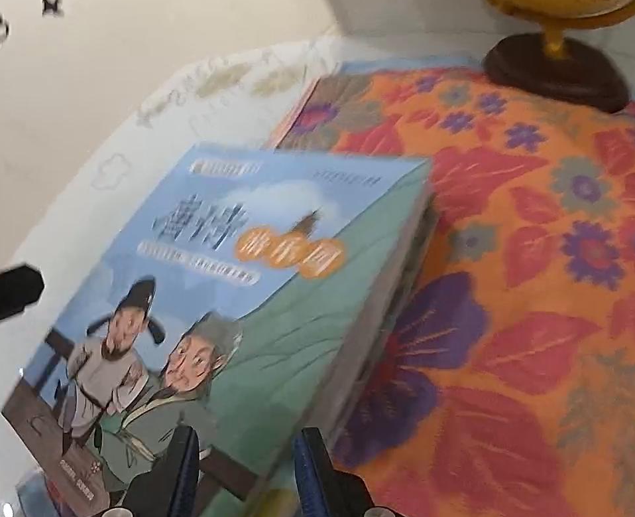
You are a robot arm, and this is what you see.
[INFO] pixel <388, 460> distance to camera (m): 0.148
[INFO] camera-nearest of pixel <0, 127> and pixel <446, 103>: pixel <446, 103>
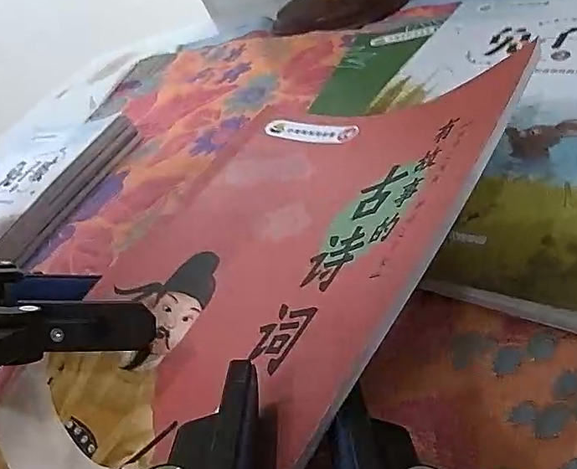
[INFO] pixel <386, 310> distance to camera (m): 0.128
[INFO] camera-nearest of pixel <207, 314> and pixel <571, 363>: pixel <571, 363>
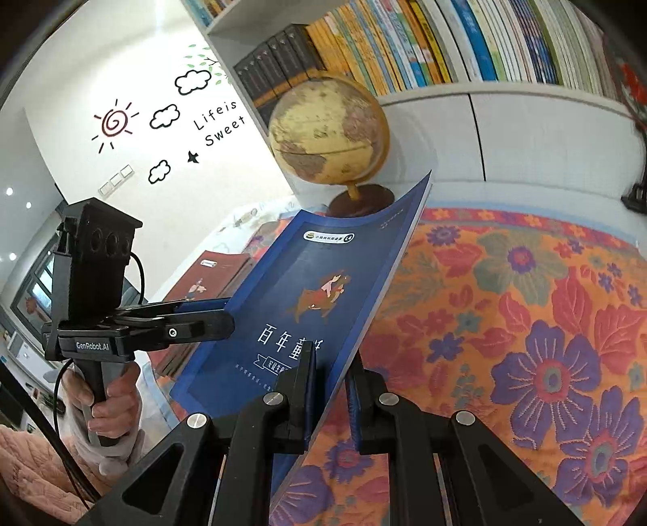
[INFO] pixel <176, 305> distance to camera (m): 0.201
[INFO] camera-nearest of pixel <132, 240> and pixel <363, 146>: pixel <132, 240>
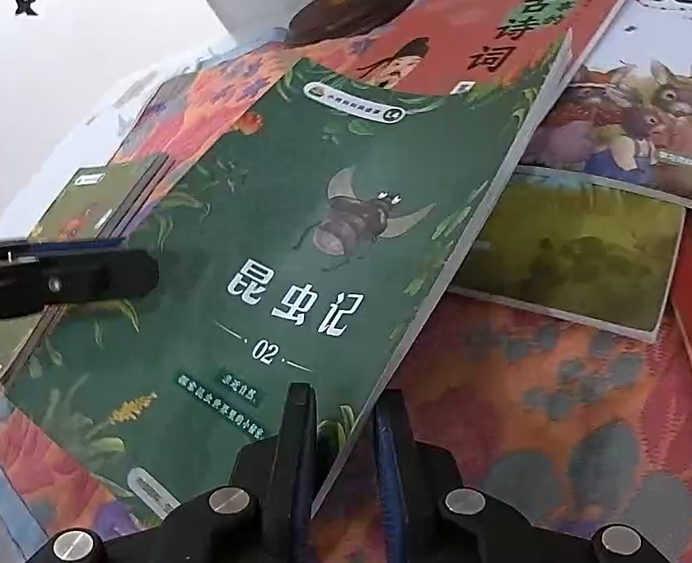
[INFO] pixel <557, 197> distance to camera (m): 0.172
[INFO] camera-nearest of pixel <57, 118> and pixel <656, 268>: pixel <656, 268>
